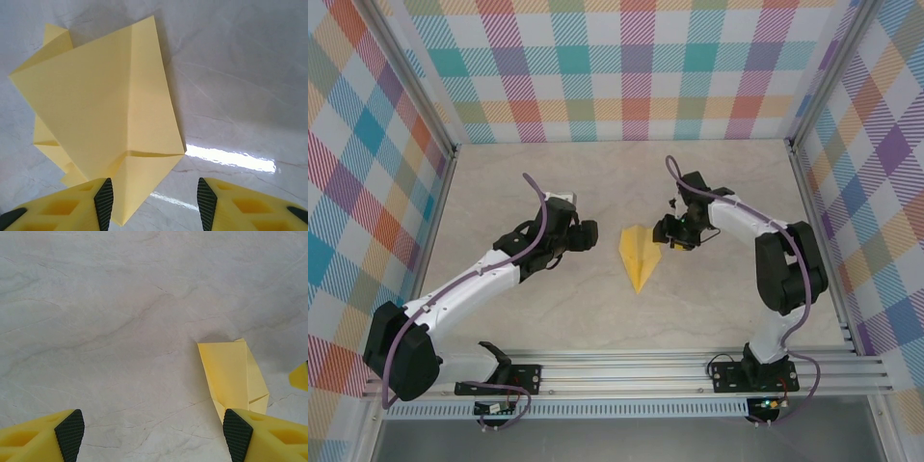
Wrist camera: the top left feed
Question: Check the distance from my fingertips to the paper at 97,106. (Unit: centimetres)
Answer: 6.9 cm

